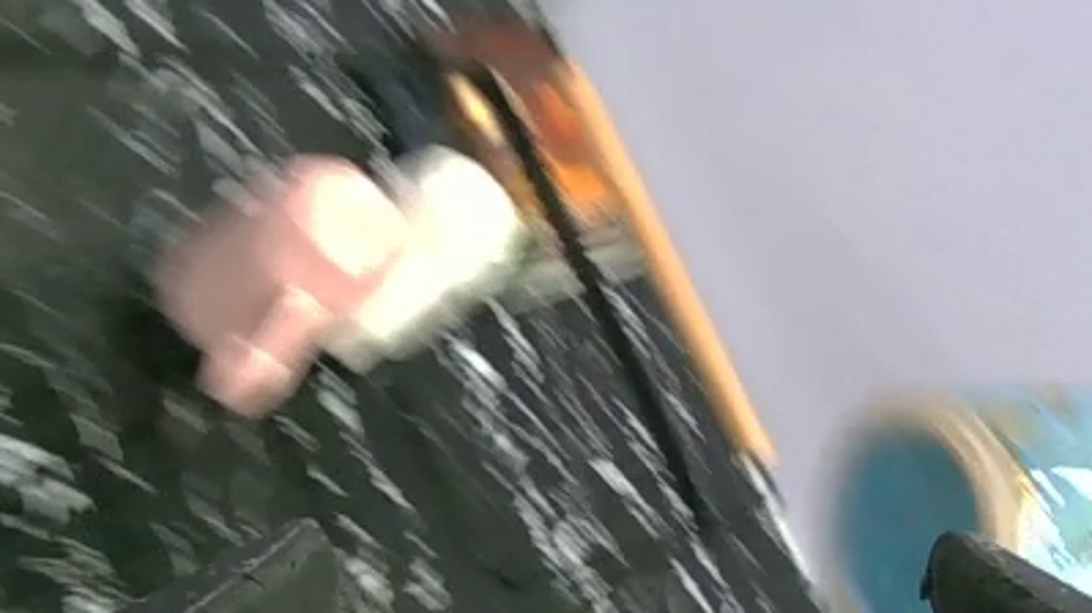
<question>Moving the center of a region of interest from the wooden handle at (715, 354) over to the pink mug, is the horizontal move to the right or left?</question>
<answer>left</answer>
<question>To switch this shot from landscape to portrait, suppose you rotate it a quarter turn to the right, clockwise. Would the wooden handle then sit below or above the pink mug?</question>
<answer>below</answer>
